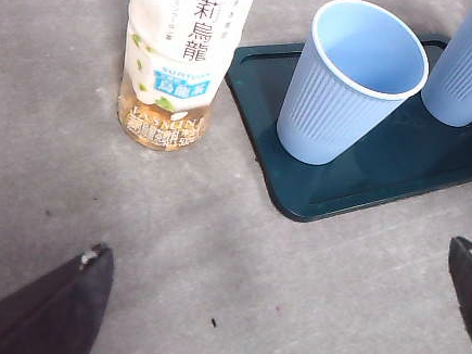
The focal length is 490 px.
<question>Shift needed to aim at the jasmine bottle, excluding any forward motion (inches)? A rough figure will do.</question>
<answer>2 inches to the left, 2 inches up.</answer>
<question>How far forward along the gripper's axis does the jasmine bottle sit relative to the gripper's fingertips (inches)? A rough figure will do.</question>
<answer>Approx. 6 inches.</answer>
